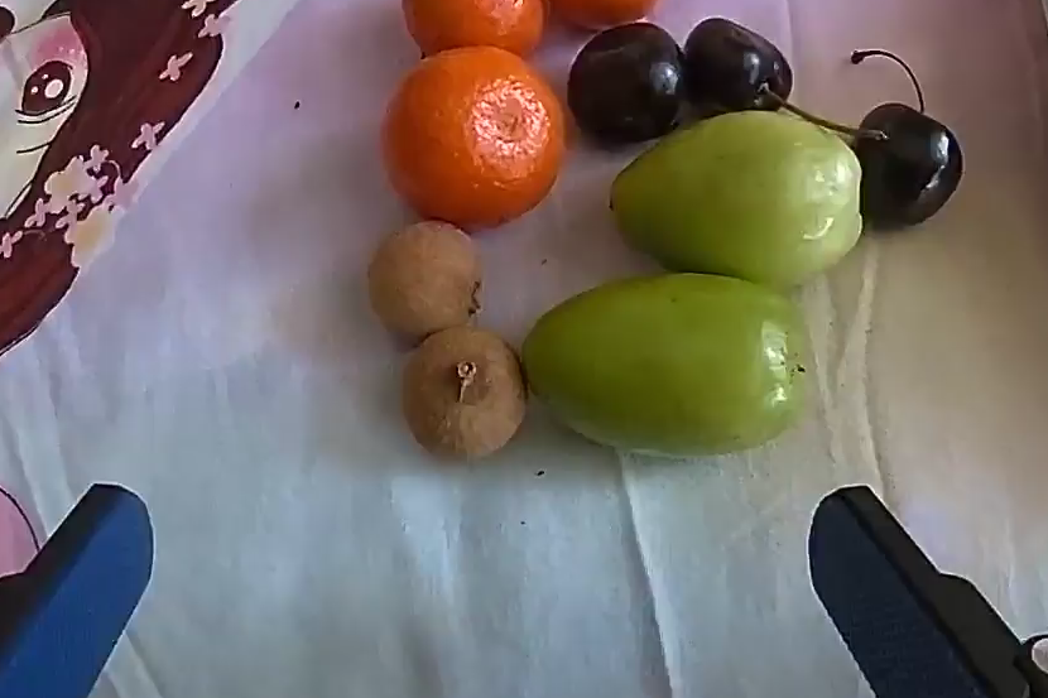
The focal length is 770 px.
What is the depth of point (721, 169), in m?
0.151
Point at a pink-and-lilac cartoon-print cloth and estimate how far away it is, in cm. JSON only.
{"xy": [14, 203], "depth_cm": 20.7}
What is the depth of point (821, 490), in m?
0.147
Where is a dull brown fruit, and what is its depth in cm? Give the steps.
Location: (464, 380)
Opposite edges: (464, 327), (464, 458)
Span in the image = 458 - 327 = 131 px
Actual span ~ 2.6 cm
Depth = focal length * actual span / span in the image = 770 * 2.6 / 131 = 15.3 cm
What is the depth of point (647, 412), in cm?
14.0
